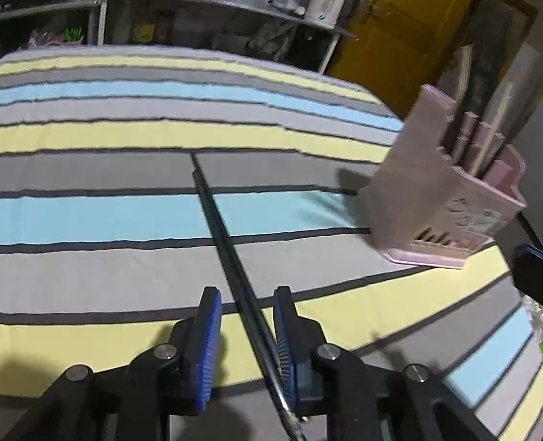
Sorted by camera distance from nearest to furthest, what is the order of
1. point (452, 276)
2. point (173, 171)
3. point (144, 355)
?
point (144, 355), point (173, 171), point (452, 276)

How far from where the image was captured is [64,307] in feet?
0.455

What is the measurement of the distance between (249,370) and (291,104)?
14.01 inches

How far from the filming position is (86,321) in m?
0.140

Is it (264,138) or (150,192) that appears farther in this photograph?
(264,138)

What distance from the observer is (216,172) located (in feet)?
0.840

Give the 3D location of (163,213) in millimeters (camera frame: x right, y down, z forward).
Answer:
(-80, -5, 209)

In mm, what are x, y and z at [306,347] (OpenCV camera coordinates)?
(11, 38, 83)

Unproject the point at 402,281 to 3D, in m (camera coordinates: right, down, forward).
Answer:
(0.120, 0.056, 0.246)

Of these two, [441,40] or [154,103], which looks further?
[441,40]

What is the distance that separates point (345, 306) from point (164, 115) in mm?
258

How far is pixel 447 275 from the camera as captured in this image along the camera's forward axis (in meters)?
0.276

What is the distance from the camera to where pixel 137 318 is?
0.154 metres

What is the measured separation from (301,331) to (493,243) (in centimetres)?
43.7

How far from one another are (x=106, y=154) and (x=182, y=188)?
0.080 m

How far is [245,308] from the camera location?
18.2 centimetres

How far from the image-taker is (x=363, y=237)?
26.7 centimetres

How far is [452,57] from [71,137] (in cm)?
383.7

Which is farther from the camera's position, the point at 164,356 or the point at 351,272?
the point at 351,272

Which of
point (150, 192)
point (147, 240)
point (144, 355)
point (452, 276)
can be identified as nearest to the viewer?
point (144, 355)

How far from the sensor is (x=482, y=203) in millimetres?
212

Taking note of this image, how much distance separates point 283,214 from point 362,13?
1.437 metres

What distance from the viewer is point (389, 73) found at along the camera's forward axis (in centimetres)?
153.2
